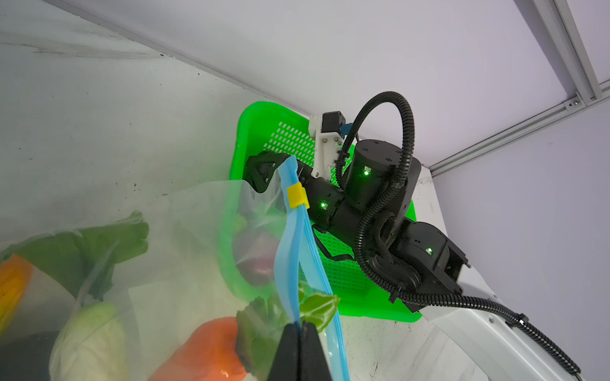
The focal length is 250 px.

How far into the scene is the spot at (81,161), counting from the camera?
29 cm.

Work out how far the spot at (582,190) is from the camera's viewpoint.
61 cm.

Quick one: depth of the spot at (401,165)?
24 cm.

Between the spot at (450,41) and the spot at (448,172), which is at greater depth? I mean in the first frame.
The spot at (448,172).

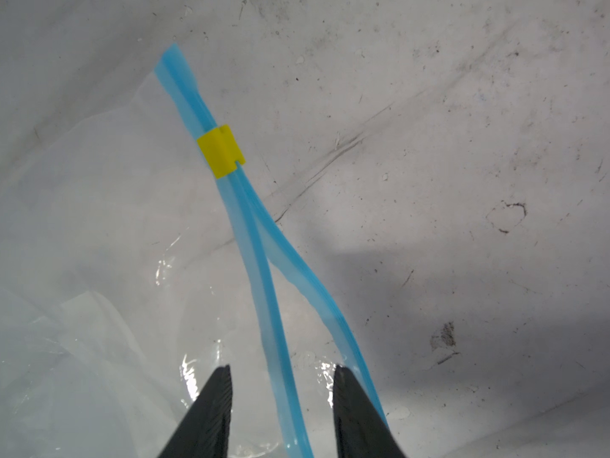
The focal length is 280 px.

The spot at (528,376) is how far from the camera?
22 cm.

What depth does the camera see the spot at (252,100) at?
17 cm.

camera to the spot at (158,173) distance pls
18 cm.

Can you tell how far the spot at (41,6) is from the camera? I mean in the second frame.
15 cm.

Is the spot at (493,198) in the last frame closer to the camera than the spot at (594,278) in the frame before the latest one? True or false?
True.

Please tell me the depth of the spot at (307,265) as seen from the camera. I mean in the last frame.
19 cm.

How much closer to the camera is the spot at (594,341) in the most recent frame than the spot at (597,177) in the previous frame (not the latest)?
38 cm.

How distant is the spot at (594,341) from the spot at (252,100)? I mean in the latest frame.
28 cm.

